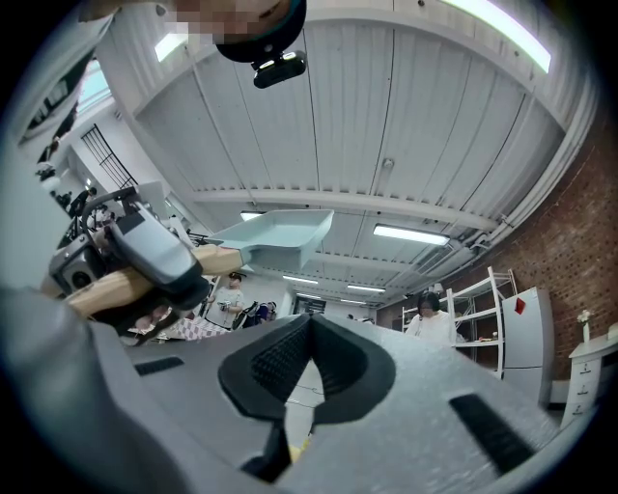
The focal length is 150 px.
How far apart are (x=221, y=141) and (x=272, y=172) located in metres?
0.847

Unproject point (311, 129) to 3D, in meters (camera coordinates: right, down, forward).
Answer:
(0.018, -1.227, 1.335)

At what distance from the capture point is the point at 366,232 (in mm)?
2621

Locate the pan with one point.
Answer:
(275, 234)

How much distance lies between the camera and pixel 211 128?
54.35 inches

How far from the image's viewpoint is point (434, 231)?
212.7 cm

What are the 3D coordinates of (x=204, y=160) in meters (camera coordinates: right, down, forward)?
(-1.691, -1.321, 1.835)

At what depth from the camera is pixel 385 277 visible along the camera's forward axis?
13.454 ft

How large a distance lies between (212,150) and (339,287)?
16.804ft

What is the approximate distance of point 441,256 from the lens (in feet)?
7.265

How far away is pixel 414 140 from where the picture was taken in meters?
1.142

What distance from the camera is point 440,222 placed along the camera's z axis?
6.321ft

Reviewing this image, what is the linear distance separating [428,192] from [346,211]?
4.102 feet

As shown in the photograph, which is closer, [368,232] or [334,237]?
[368,232]

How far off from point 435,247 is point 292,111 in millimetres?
3258

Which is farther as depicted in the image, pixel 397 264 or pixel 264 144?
pixel 397 264

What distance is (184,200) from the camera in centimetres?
243.6

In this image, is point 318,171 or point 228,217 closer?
point 318,171
